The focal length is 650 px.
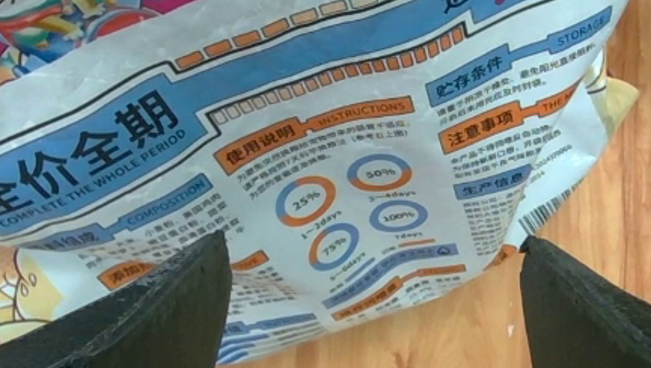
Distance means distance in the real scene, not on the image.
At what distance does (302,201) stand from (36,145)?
9.4 centimetres

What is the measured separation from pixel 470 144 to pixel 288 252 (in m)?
0.09

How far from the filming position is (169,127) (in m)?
0.20

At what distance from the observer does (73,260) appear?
0.24 m

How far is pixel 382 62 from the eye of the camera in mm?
198

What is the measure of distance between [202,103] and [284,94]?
0.02m

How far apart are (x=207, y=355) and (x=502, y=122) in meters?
0.14

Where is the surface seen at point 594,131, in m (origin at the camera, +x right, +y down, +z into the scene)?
(0.120, -0.023, 0.281)

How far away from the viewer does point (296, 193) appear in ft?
0.80

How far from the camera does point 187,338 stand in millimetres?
118

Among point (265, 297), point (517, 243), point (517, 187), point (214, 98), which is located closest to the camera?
point (214, 98)

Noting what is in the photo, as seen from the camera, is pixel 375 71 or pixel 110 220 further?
pixel 110 220

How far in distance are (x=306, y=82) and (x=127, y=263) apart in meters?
0.10

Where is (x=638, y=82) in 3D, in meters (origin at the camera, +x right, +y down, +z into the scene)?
(0.207, -0.067, 0.414)

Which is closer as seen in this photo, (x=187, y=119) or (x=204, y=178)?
(x=187, y=119)

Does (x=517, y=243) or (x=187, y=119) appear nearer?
(x=187, y=119)

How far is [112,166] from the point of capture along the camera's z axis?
8.05 inches

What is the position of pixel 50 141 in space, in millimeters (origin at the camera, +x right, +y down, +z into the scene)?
(-78, -12, 192)

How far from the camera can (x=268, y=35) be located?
18.3 centimetres

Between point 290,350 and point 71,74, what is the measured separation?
28.6 centimetres

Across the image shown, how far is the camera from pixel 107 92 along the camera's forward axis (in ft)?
0.60

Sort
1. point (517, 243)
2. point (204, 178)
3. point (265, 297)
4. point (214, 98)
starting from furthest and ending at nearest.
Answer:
point (517, 243), point (265, 297), point (204, 178), point (214, 98)

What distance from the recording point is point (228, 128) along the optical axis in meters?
0.21
